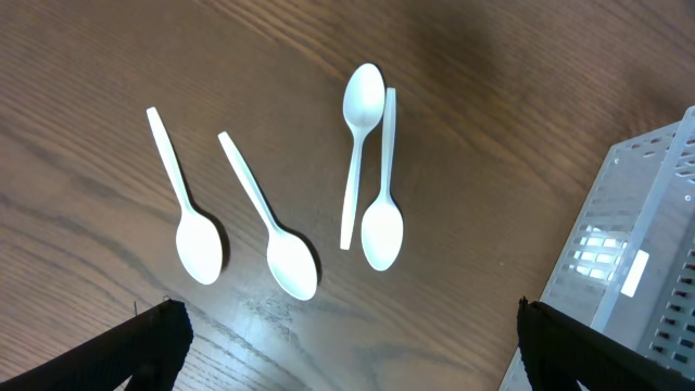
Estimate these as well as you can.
L/R of the white perforated plastic basket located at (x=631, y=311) w.r.t. gripper = right
sideways offset of the slim white plastic spoon located at (x=382, y=222) from fingertips = 3.0 centimeters right
